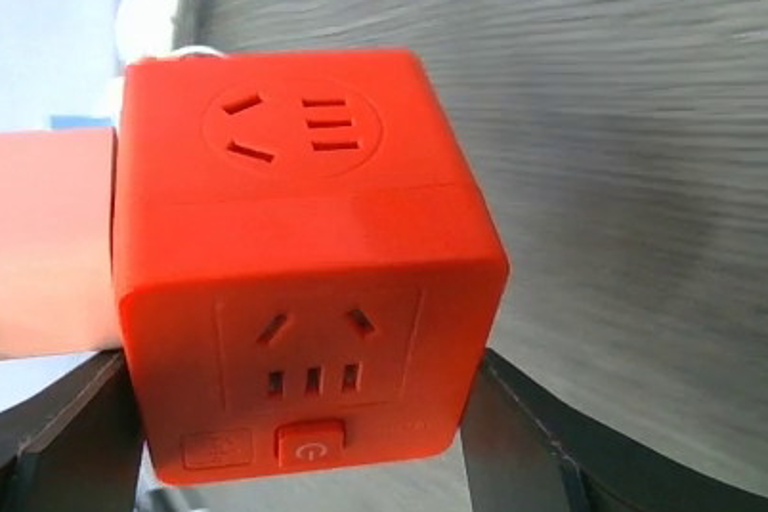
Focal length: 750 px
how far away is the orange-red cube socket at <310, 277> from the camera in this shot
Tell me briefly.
The range from the camera to the orange-red cube socket at <310, 277> is 10.5 cm.

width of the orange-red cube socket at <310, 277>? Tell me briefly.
The orange-red cube socket at <310, 277> is approximately 5.5 cm in width.

